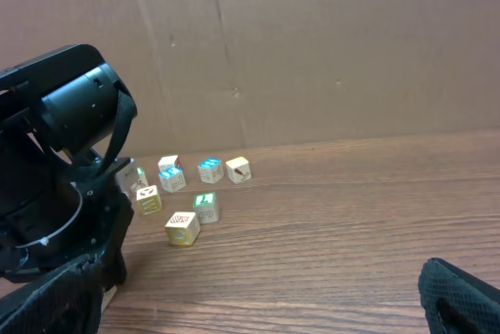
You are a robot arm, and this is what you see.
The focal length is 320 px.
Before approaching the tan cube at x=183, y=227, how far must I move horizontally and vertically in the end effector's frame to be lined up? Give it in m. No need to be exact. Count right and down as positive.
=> -0.11, 0.17
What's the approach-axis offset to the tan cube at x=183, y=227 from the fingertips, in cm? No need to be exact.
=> 25
